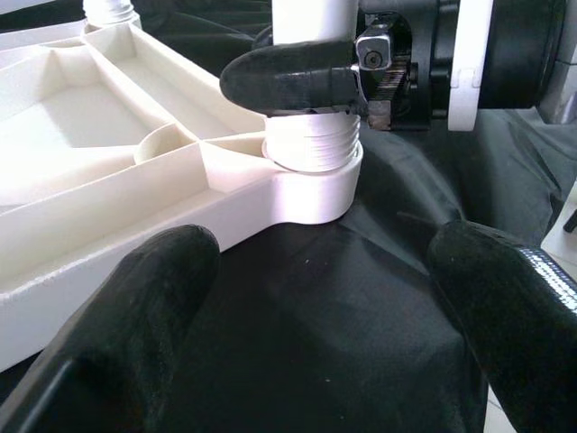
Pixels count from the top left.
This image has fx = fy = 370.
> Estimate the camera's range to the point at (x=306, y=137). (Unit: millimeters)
161
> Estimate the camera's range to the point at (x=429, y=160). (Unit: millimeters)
235
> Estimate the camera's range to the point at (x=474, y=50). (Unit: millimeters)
117
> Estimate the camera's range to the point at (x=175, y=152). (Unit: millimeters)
167
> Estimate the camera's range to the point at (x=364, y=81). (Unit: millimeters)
127
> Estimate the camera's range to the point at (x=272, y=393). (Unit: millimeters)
138
